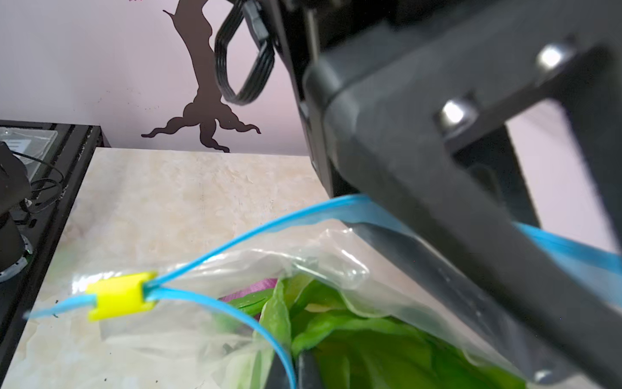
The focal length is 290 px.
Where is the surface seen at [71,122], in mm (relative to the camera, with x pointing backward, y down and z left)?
(-538, -133, 472)

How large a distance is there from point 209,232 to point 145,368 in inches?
7.40

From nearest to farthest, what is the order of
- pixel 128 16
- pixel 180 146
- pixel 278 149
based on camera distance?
pixel 128 16
pixel 180 146
pixel 278 149

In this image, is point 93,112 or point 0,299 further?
point 93,112

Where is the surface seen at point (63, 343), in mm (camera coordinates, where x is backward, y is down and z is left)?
(-281, 144, 255)

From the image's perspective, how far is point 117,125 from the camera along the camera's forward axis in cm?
56.7

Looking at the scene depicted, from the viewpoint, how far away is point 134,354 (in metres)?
0.293

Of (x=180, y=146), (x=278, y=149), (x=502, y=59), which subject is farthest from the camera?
(x=278, y=149)

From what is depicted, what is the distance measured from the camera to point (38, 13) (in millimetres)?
430

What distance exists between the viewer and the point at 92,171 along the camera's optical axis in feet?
1.505

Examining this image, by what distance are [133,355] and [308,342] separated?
0.292m

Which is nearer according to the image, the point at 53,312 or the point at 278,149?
the point at 53,312

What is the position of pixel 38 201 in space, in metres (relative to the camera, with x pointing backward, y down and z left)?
(-0.382, 0.009, 0.384)

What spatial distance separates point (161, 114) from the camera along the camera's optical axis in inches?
22.83

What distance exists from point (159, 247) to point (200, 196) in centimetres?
11.7

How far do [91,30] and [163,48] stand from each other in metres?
0.111

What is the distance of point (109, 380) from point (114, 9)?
0.509m

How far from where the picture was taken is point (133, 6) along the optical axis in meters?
0.462

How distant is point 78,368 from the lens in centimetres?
27.0

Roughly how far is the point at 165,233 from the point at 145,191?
0.095 meters

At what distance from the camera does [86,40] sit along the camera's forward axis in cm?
46.9

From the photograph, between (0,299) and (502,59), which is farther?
(0,299)

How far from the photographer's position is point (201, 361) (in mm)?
297
